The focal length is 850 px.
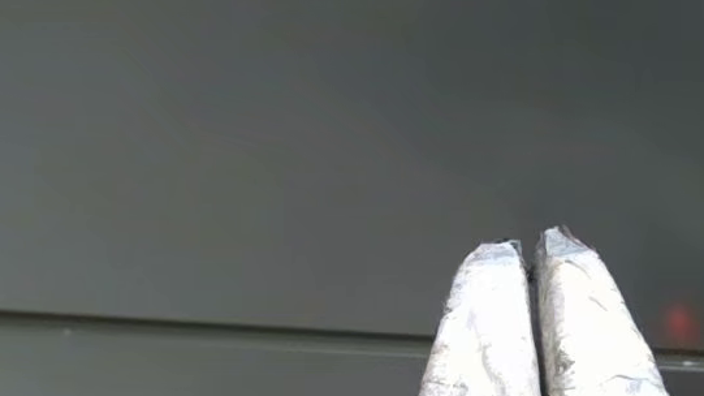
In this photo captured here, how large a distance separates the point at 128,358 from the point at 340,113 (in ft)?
0.595

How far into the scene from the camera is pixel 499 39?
0.254 metres

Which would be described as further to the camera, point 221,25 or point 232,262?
point 232,262

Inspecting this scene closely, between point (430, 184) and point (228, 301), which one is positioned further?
point (228, 301)

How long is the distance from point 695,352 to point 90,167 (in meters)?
0.251

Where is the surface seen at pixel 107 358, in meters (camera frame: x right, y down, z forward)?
(-0.112, 0.075, 0.398)

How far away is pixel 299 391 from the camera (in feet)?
1.296

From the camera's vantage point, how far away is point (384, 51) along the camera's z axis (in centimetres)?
26.3

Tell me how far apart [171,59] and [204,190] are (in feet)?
0.181

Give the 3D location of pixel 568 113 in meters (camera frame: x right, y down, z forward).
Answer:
(0.069, -0.026, 0.268)

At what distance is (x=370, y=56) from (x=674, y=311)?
0.527 feet

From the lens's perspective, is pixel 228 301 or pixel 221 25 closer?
pixel 221 25

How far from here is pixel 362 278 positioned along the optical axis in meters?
0.335

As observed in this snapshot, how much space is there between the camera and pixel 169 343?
0.383m

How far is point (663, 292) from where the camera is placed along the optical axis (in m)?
0.316

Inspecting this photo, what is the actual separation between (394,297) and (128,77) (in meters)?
0.129

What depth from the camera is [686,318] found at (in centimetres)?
32.5

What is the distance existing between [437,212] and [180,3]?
10.9 centimetres

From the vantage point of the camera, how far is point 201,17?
0.875ft

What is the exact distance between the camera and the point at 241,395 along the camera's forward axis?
40.6 centimetres

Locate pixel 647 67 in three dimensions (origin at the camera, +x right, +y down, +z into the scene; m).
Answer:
(0.089, -0.039, 0.252)
